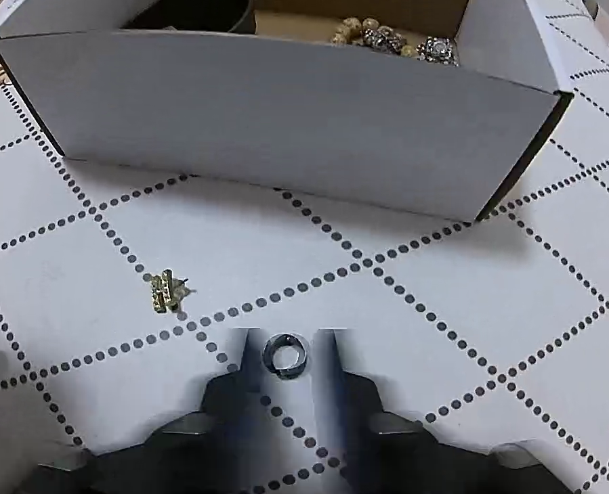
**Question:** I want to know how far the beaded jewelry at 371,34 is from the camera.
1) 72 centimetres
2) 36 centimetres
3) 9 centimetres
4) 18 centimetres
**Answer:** 4

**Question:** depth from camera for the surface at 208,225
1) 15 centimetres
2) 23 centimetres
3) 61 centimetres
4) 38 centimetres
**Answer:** 1

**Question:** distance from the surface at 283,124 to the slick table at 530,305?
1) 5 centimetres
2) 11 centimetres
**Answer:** 2

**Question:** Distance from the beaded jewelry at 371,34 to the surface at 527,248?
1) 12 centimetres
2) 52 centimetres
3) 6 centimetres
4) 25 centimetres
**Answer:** 1

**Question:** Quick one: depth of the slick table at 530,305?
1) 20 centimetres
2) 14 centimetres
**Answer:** 2

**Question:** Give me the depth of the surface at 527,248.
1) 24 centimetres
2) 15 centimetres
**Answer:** 2

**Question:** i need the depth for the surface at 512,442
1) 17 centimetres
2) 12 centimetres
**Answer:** 2

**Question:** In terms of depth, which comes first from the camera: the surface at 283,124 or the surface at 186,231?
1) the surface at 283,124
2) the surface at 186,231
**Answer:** 1

